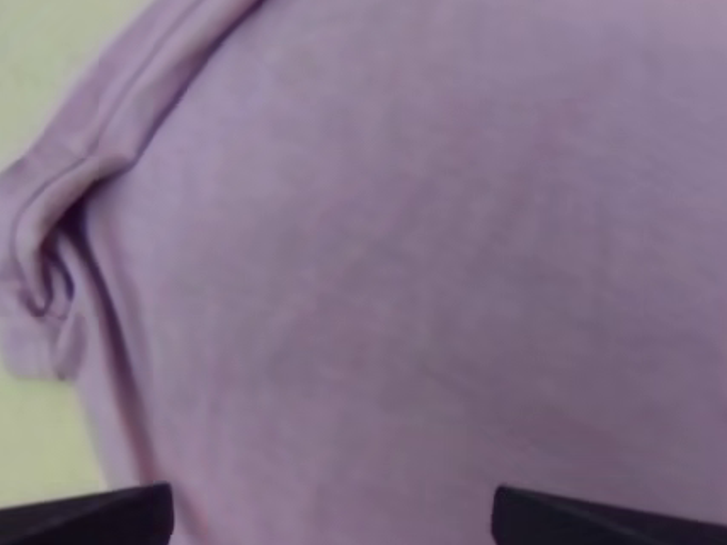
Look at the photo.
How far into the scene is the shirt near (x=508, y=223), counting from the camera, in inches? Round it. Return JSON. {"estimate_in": 7}
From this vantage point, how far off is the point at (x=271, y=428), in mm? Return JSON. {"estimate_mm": 181}
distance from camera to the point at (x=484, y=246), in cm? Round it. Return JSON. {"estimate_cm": 18}
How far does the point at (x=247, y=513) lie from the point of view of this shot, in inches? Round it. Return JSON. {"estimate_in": 7}
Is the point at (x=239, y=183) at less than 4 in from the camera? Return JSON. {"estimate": false}
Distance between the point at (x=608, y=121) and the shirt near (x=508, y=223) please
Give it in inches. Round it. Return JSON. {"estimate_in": 2}
